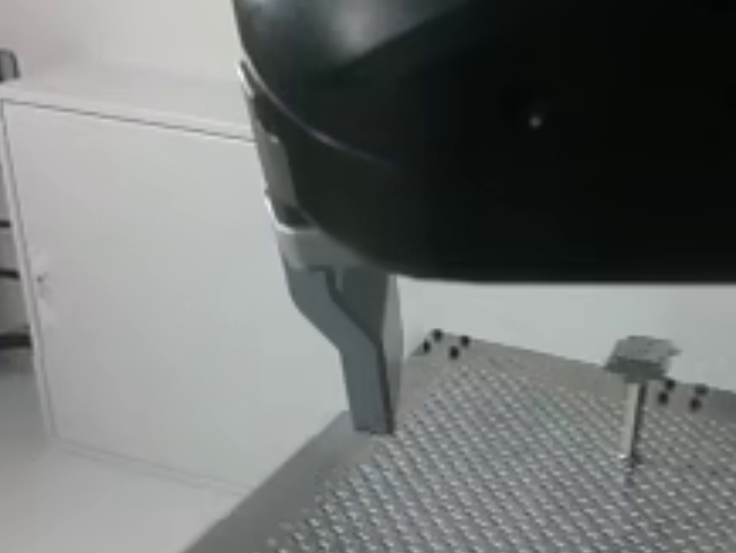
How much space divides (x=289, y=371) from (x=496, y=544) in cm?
105.1

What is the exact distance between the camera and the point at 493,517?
75.0cm

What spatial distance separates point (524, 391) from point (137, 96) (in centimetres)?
105.7

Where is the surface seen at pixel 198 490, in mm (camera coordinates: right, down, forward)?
(-317, 403, 1973)

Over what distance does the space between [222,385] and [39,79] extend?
59.7cm

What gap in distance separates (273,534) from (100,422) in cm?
134.3

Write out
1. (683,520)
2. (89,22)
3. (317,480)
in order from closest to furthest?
(683,520) < (317,480) < (89,22)

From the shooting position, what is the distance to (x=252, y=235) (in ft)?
5.50

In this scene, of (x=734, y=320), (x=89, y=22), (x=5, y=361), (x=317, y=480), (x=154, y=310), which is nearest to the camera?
(x=317, y=480)

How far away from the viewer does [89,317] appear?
1.91m

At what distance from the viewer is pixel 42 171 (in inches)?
71.99

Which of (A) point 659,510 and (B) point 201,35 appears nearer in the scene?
(A) point 659,510

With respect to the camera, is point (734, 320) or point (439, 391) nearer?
point (439, 391)

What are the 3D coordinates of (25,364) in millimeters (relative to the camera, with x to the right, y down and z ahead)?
(-766, 204, 2448)

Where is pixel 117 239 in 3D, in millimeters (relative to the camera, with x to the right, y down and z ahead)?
(-415, -59, 1811)

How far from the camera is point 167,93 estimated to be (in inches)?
70.35

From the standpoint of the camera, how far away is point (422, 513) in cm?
75.7

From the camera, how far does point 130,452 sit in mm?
2000

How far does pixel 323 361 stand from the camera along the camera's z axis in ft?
5.61

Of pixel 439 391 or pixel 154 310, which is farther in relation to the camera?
pixel 154 310

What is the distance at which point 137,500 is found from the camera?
1.95m

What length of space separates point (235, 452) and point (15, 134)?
0.65 metres

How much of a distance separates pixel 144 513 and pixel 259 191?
0.67 m
